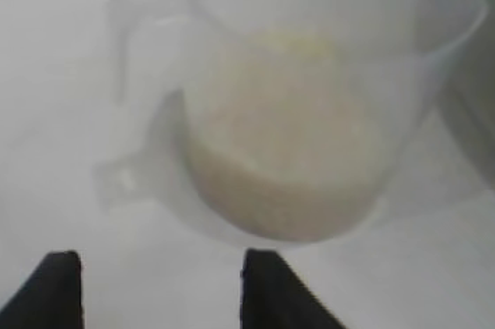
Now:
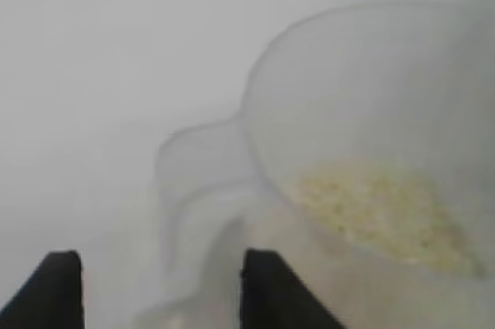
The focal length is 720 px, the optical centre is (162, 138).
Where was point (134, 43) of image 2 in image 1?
out of view
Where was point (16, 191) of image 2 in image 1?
out of view
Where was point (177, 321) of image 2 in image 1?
[127, 171]
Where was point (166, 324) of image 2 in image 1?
[118, 174]
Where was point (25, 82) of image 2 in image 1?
out of view
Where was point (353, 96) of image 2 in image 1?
out of view
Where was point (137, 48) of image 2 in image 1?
out of view
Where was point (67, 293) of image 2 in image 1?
on the gripper
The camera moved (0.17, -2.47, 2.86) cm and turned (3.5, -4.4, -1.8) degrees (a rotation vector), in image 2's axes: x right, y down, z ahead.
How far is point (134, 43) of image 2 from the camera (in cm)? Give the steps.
In image 1: out of view, so can't triangulate
Depth by eye ≈ 27.0 cm
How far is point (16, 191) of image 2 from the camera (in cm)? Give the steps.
In image 1: out of view, so can't triangulate
Depth by eye ≈ 22.2 cm
